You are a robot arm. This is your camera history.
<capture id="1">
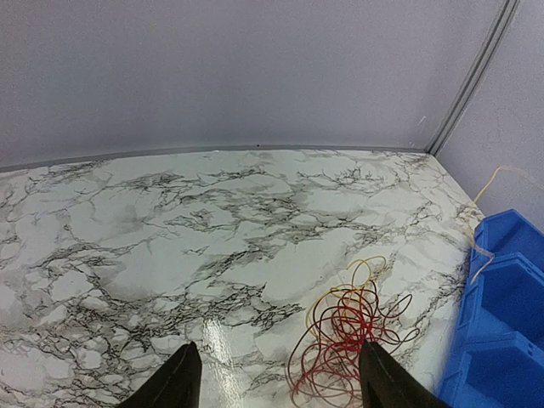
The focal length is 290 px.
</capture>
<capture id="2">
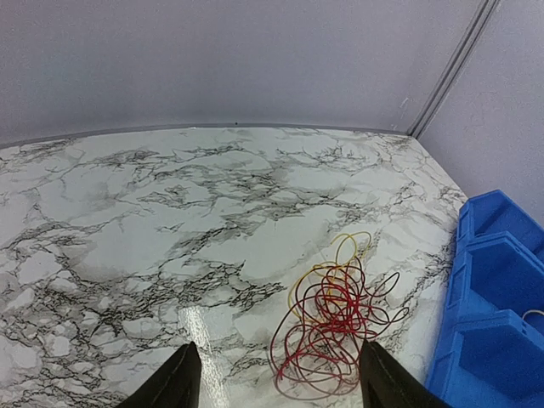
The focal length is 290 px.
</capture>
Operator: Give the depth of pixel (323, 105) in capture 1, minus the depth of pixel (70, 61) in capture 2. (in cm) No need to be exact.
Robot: 24
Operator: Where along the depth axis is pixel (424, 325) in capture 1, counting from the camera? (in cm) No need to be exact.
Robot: 35
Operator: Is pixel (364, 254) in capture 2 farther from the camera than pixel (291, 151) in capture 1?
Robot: No.
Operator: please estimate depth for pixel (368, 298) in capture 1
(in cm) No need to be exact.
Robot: 37
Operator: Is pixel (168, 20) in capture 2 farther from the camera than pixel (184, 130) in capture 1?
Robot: No.
